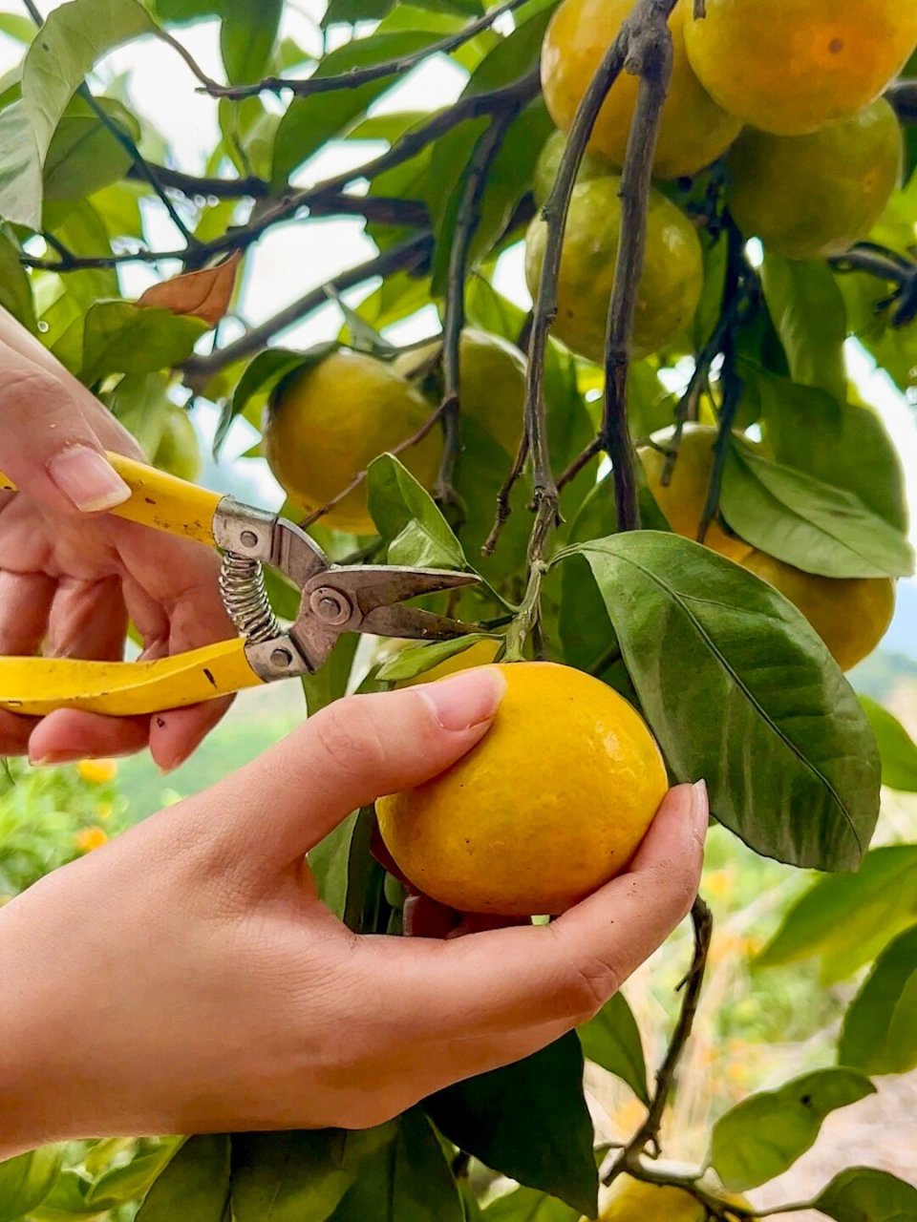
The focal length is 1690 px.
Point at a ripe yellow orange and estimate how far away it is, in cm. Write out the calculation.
Position in the image: (533, 799)
Edges: (418, 887), (641, 719)
Apparent size = sqrt((641 - 418)^2 + (887 - 719)^2) = 279 px
Real size ≈ 5.6 cm
Distance = focal length * real size / apparent size = 1690 * 5.6 / 279 = 33.9 cm
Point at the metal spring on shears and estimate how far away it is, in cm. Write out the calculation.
Position in the image: (247, 599)
Edges: (230, 551), (262, 641)
Apparent size = sqrt((262 - 230)^2 + (641 - 551)^2) = 96 px
Real size ≈ 2.5 cm
Distance = focal length * real size / apparent size = 1690 * 2.5 / 96 = 44.0 cm
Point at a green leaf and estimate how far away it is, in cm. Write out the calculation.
Position in the image: (750, 697)
Edges: (623, 536), (860, 858)
Apparent size = sqrt((860 - 623)^2 + (858 - 536)^2) = 400 px
Real size ≈ 8.4 cm
Distance = focal length * real size / apparent size = 1690 * 8.4 / 400 = 35.5 cm
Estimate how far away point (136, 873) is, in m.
0.359
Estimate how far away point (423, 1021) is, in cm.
33.6
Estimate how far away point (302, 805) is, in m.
0.345
